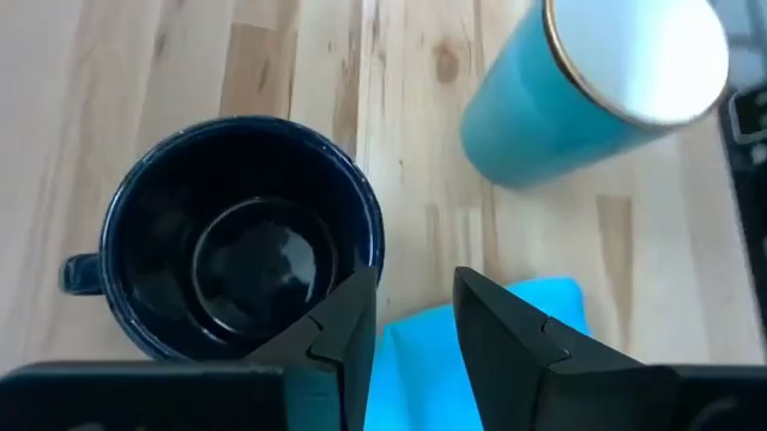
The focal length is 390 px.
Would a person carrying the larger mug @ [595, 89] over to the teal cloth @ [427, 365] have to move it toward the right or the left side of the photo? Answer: Left.
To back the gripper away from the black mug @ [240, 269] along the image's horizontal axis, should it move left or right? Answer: Right.
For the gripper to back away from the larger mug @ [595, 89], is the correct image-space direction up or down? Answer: Down.
